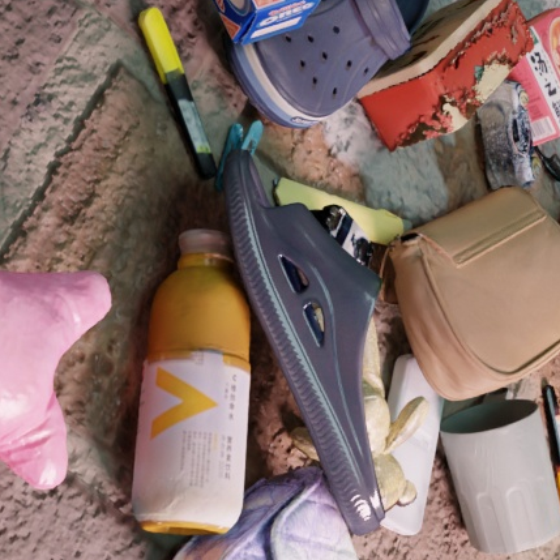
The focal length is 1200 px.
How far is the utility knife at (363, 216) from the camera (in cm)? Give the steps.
Edges: (273, 191), (403, 233)
Physical span across the line of sight: about 10.6 cm
Apparent span = sqrt((403 - 273)^2 + (233 - 191)^2) = 137 px
Distance from the camera = focal length * physical span / apparent span = 1200 * 10.6 / 137 = 92.8 cm
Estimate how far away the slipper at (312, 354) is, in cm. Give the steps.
Edges: (229, 151), (383, 518)
Physical span across the line of sight: about 26.5 cm
Apparent span = sqrt((383 - 229)^2 + (518 - 151)^2) = 398 px
Distance from the camera = focal length * physical span / apparent span = 1200 * 26.5 / 398 = 79.9 cm
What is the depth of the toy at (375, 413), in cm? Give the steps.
Edges: (376, 321), (292, 440)
Physical span across the line of sight: about 10.7 cm
Apparent span = sqrt((376 - 292)^2 + (440 - 321)^2) = 146 px
Distance from the camera = focal length * physical span / apparent span = 1200 * 10.7 / 146 = 87.9 cm
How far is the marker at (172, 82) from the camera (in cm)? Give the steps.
Edges: (145, 8), (212, 177)
Physical span across the line of sight: about 12.5 cm
Apparent span = sqrt((212 - 145)^2 + (177 - 8)^2) = 182 px
Distance from the camera = focal length * physical span / apparent span = 1200 * 12.5 / 182 = 82.4 cm
